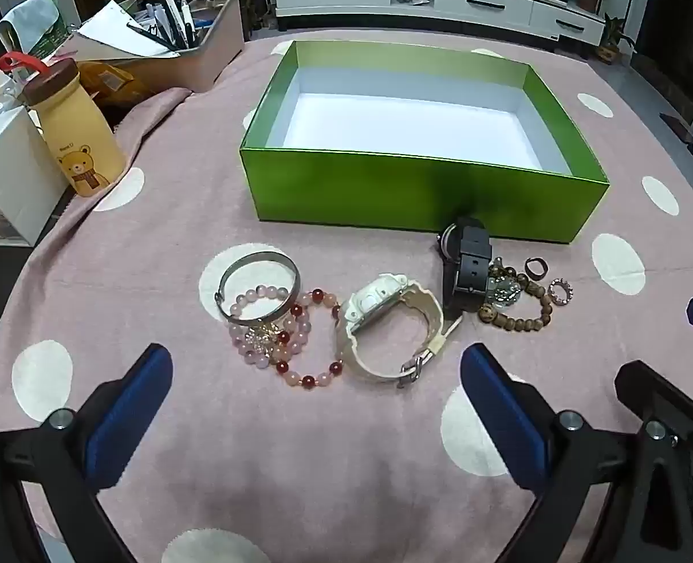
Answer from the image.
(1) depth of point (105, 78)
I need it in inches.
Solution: around 11.4 inches
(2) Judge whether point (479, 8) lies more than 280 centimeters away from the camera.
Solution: no
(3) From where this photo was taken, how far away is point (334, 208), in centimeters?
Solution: around 25.5 centimeters
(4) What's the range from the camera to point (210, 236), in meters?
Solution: around 0.265 meters
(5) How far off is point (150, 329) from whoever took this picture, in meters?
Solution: around 0.222 meters
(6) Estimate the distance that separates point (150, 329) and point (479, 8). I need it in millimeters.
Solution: around 2073 millimeters
